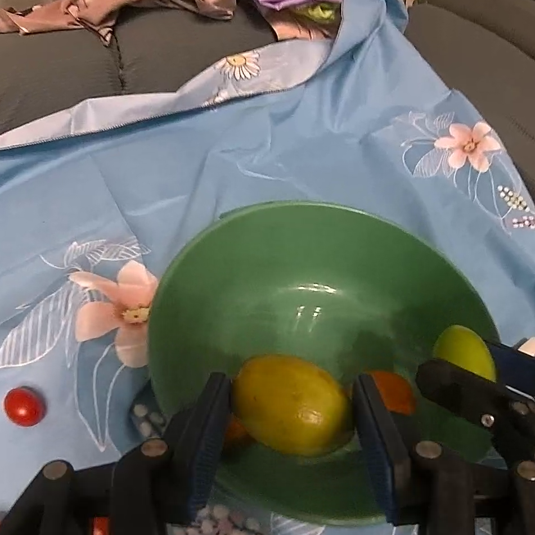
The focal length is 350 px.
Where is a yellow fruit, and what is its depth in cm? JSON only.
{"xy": [292, 413], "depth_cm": 10.1}
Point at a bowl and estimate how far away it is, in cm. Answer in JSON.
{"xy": [205, 289], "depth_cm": 21.4}
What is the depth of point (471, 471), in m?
0.064
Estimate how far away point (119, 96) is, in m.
0.357
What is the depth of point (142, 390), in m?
0.176
